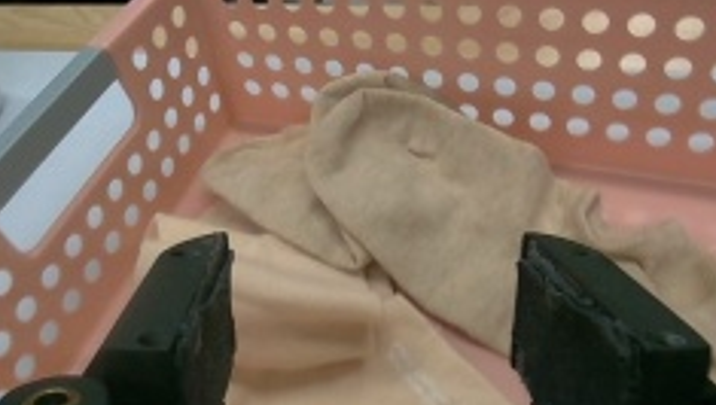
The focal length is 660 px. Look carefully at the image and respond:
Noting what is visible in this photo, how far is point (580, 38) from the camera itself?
9.80 inches

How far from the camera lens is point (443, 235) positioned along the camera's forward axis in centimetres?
26.0

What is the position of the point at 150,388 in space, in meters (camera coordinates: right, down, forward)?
(-0.022, 0.020, 0.068)

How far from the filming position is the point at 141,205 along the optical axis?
0.277 meters

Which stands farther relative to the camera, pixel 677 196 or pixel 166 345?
pixel 677 196

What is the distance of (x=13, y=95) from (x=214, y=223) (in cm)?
19.0

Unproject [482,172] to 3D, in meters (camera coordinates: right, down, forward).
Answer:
(0.050, -0.012, 0.270)

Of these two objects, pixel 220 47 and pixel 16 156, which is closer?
pixel 16 156

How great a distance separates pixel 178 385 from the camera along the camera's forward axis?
0.068 m

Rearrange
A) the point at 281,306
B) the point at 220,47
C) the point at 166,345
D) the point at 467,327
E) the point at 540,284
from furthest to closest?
1. the point at 220,47
2. the point at 467,327
3. the point at 281,306
4. the point at 540,284
5. the point at 166,345

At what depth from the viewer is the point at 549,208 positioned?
26.7 centimetres

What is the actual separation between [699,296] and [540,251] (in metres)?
0.162

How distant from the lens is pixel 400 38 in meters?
0.275

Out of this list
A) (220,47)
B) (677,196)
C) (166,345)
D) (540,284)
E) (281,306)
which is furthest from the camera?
(220,47)

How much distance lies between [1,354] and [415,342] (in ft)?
0.472

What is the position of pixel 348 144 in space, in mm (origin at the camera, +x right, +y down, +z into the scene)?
(-4, -23, 271)

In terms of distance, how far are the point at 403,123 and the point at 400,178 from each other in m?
0.026

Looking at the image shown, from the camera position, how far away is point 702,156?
26.3 centimetres

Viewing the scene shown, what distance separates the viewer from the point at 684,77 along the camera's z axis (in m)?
0.245

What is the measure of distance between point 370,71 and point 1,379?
184 mm

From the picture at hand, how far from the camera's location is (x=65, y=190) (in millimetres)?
326

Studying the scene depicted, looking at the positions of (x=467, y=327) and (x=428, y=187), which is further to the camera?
(x=428, y=187)

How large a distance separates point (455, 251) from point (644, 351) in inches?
7.40
